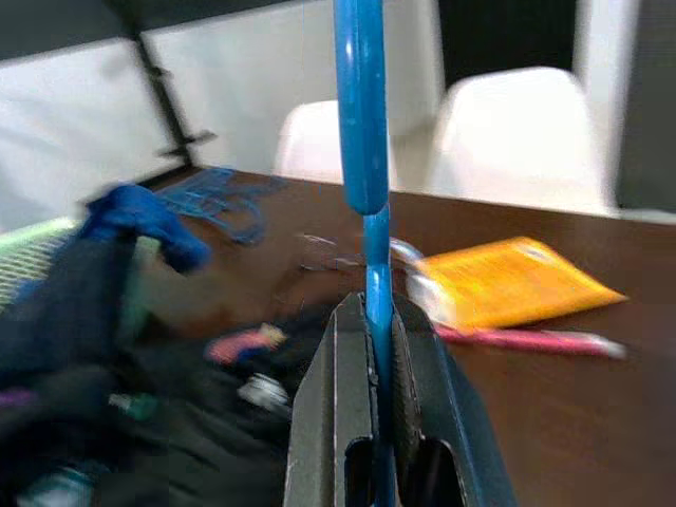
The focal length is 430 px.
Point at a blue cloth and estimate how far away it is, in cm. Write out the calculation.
Position in the image: (130, 210)
Endpoints: (89, 205), (205, 244)
Size in the image = √((205 − 89)² + (244 − 205)²) = 122 px
Physical size ≈ 13.0 cm
Distance = focal length × physical size ÷ size in the image = 430 × 13.0 ÷ 122 = 45.8 cm
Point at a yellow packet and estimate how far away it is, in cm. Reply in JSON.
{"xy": [510, 282], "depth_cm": 37.9}
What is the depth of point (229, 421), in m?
0.248
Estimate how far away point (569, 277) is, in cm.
37.3
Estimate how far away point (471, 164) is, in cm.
91.0
